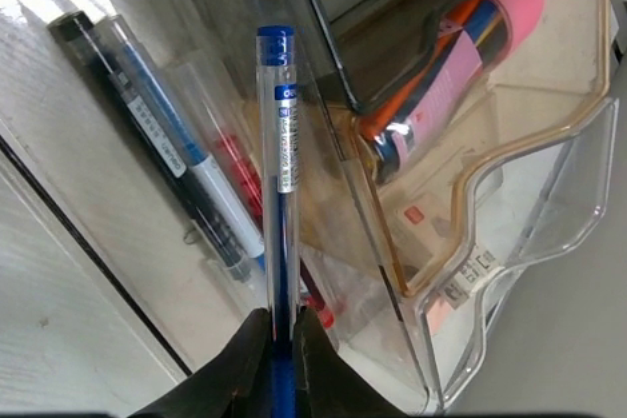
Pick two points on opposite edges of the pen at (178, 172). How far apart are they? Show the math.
Real span: about 10.8 cm
Edge pixels: (63, 17), (248, 266)
Apparent span = sqrt((248 - 63)^2 + (266 - 17)^2) = 310 px
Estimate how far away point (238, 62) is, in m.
0.18
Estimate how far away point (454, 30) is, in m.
0.21
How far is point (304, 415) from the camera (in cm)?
7.5
